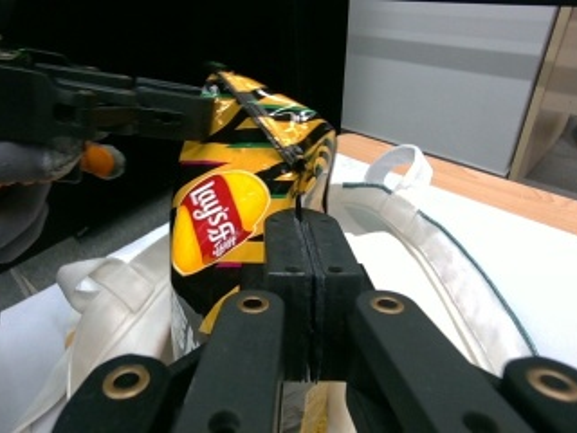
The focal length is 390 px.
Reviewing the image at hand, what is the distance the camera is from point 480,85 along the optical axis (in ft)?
4.41

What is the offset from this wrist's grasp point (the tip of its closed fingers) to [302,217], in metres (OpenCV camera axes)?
(0.003, -0.006, 0.017)

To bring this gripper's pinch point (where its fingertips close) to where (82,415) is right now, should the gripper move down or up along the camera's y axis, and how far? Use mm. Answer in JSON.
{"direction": "down", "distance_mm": 18}

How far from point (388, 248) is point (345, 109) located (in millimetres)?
1536

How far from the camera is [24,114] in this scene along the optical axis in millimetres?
149

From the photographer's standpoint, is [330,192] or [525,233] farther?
[525,233]

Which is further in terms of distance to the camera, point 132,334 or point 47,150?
point 132,334

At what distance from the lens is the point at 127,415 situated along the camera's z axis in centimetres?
4.7

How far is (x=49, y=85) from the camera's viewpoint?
147 mm

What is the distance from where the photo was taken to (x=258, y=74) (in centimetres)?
151.5

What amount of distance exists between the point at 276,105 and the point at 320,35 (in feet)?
4.42

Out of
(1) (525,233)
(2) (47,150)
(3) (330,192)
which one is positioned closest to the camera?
(2) (47,150)

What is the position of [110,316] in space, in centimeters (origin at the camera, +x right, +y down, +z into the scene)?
(-12.8, 7.2, 27.3)

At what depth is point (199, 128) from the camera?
18.6 cm

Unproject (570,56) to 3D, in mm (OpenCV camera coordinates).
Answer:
(810, -460, 1173)

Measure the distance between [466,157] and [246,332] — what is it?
160.4 cm

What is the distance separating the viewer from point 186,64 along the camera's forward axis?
1.31 meters

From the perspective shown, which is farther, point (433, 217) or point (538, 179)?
point (538, 179)

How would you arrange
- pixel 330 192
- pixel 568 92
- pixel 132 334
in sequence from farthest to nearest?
pixel 568 92
pixel 330 192
pixel 132 334

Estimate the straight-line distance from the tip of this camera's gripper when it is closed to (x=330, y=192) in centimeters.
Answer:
20.1

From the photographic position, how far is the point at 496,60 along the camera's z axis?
127.5cm

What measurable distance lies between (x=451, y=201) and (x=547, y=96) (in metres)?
1.09

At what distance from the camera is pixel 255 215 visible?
0.524ft

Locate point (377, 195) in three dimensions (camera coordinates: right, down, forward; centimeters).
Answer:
(6.5, -1.5, 29.3)

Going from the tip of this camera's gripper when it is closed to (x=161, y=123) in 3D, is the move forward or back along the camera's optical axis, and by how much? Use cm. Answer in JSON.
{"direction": "forward", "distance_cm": 7.1}

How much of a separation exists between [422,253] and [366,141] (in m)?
0.34

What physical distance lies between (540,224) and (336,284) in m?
0.39
